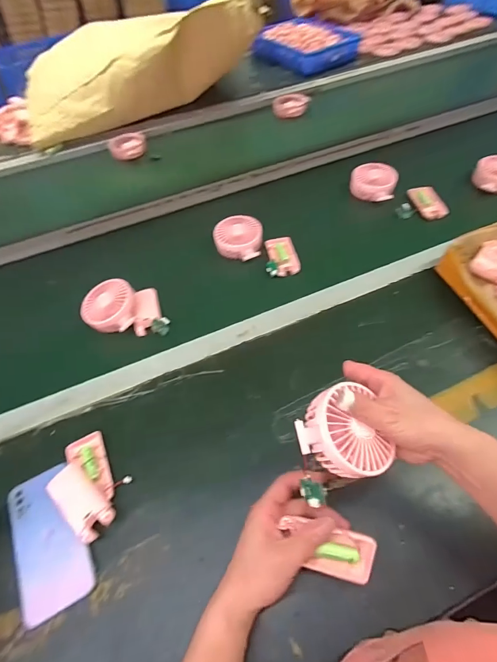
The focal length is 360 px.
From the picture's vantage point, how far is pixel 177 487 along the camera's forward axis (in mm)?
464

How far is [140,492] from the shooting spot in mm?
461

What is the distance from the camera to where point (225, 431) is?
502 mm

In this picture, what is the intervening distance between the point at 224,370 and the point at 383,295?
0.307m

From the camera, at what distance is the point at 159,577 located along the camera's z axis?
39.8 cm

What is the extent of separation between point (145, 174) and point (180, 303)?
454 millimetres

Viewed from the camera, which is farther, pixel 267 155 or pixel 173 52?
pixel 267 155

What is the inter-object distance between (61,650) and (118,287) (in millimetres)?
460

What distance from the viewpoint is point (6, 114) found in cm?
105.9

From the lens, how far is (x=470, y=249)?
1.970 feet

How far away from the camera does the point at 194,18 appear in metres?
0.895

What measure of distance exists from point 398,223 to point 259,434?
0.630 metres

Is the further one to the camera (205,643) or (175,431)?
(175,431)

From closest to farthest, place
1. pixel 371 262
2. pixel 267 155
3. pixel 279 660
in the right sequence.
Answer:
1. pixel 279 660
2. pixel 371 262
3. pixel 267 155

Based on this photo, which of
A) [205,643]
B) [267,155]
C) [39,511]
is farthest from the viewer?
[267,155]

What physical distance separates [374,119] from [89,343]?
3.784ft

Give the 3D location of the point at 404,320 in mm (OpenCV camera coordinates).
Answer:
(253, -16, 580)

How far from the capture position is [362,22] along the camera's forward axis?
145.8cm

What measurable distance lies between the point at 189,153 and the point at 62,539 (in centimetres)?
92.4

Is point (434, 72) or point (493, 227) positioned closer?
point (493, 227)

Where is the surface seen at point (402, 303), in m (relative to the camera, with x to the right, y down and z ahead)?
(0.263, -0.048, 0.609)

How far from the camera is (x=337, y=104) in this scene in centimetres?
111.4

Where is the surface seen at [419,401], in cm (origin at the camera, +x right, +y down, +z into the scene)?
(16.4, 6.8, 34.3)
